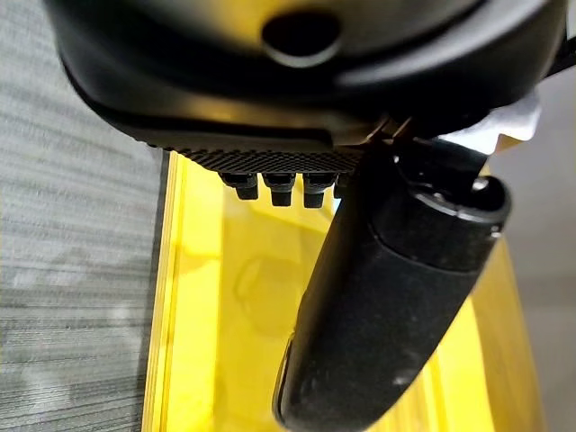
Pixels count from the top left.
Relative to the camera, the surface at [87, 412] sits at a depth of 49.2 centimeters.
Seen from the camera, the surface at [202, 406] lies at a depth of 48.2 centimeters.
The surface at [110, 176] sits 56.3 centimeters from the camera.
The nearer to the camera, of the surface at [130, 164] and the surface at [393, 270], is the surface at [393, 270].
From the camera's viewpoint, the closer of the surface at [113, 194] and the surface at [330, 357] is the surface at [330, 357].
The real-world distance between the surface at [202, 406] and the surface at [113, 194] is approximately 45.0 centimeters.
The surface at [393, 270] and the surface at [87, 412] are 68.1 centimeters apart.
